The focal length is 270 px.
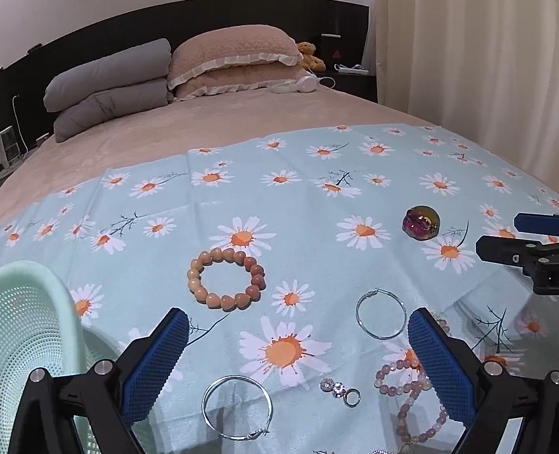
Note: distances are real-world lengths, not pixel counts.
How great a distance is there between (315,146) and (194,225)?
0.285 metres

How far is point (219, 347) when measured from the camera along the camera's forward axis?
0.181 metres

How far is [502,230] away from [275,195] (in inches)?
11.89

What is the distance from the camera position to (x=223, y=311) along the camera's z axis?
20.9 cm

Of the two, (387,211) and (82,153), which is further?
(82,153)

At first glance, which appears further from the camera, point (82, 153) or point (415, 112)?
point (415, 112)

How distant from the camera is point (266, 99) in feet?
2.987

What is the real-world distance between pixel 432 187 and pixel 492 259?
0.235 m

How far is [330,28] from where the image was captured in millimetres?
1447

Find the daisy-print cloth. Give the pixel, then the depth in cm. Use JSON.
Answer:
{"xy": [341, 193], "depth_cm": 34.3}

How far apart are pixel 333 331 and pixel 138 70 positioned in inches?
48.81

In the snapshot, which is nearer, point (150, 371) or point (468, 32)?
point (150, 371)

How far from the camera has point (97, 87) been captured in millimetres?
867

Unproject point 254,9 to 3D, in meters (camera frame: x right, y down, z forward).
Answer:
(-0.178, -1.296, 1.240)

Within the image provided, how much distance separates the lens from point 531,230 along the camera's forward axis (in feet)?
0.570

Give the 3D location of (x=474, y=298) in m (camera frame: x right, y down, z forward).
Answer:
(0.178, 0.066, 0.198)

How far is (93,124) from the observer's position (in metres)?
0.948

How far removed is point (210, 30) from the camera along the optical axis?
122.0 cm
